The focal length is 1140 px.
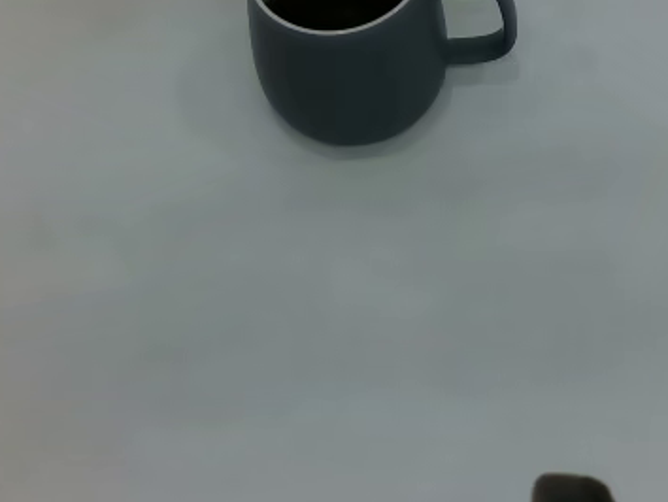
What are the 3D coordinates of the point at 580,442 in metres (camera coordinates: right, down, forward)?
(0.104, 0.081, 0.484)

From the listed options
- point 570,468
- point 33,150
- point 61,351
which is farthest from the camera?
point 33,150

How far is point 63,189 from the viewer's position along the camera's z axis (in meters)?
0.569

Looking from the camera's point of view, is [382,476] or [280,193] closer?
[382,476]

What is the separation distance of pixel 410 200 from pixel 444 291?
5.1 cm

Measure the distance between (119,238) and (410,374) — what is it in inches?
6.15

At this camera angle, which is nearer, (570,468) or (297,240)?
(570,468)

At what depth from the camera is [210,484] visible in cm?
48.9

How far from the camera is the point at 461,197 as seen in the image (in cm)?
54.8

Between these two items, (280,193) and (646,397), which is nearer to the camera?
(646,397)

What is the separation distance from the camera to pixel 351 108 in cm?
53.6

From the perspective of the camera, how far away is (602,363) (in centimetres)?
50.1

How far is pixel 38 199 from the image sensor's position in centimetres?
56.7

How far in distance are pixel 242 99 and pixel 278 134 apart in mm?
30

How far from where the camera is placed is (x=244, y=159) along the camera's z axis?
569mm

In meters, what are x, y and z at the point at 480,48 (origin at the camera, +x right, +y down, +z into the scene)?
(0.073, -0.102, 0.575)

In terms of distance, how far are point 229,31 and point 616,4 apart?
0.668ft

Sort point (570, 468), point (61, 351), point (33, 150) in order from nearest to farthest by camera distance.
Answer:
1. point (570, 468)
2. point (61, 351)
3. point (33, 150)

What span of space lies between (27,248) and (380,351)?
0.179m

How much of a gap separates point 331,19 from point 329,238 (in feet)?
0.359

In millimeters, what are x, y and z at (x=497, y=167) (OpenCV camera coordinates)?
(79, -41, 555)

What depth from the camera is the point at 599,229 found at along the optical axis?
1.749 ft

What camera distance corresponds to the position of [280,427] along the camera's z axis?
49.9cm
